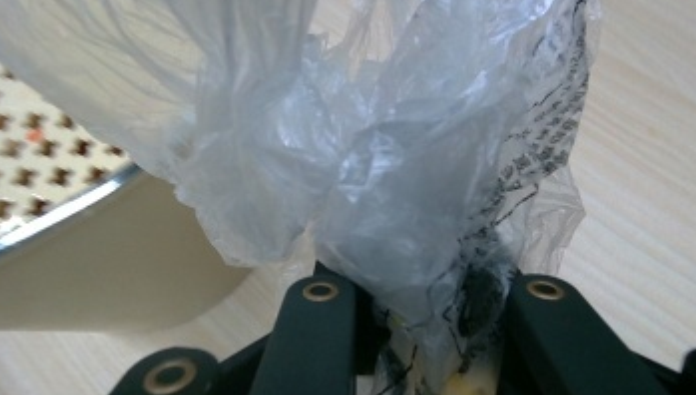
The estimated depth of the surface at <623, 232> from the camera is 0.230 m.
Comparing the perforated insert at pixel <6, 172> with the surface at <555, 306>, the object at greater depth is the perforated insert at pixel <6, 172>.
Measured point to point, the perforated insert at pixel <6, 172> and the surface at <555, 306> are 0.302 m apart.
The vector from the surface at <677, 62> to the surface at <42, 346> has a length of 0.407 m.
